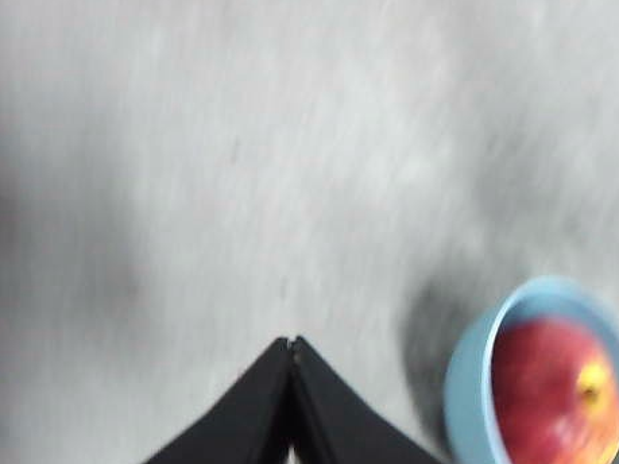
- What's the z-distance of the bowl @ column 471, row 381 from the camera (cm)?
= 28.2
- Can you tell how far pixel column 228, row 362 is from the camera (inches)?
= 10.7
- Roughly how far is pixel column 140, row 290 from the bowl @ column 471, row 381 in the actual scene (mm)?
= 154
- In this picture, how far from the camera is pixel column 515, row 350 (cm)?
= 29.6
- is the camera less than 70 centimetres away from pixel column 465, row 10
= Yes.
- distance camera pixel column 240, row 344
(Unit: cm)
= 27.8
